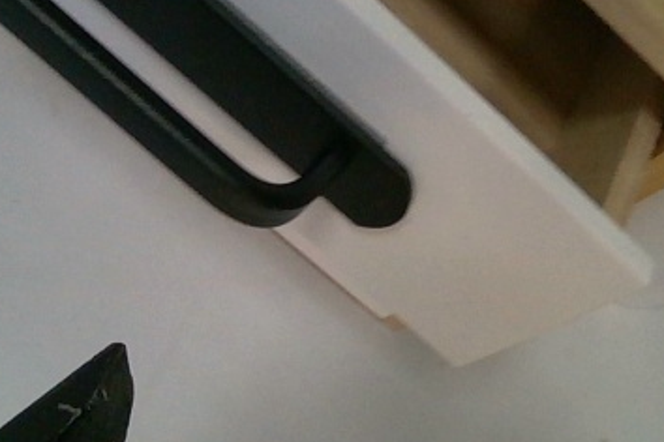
In the left-right direction, the protruding drawer @ (484, 236) is displaced from the claw by 2.3 centimeters right.
